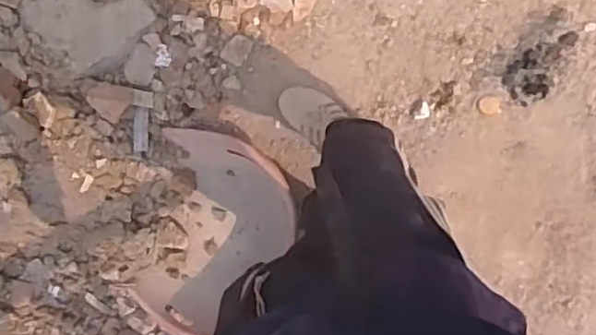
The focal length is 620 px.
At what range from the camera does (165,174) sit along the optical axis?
1.45 m

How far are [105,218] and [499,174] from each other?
886 mm

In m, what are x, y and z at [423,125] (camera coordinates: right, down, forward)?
(0.257, -0.092, 1.400)

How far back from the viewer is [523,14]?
4.477 feet

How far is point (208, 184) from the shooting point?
1.46 meters

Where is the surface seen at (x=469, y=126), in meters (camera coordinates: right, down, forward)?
(0.349, -0.087, 1.404)

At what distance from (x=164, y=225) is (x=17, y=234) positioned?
13.76 inches

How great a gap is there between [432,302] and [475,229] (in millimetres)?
912

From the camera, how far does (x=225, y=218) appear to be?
4.824 feet

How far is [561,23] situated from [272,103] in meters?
0.60

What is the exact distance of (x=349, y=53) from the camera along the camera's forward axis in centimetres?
140.3

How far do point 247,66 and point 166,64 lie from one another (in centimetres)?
18.8

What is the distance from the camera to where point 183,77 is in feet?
4.64

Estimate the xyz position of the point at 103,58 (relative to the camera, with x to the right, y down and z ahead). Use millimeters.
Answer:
(-452, -253, 1372)

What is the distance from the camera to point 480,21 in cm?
137.3

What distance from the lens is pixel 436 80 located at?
4.561ft

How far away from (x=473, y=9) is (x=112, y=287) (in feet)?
3.38

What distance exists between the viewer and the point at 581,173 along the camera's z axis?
1.39 metres
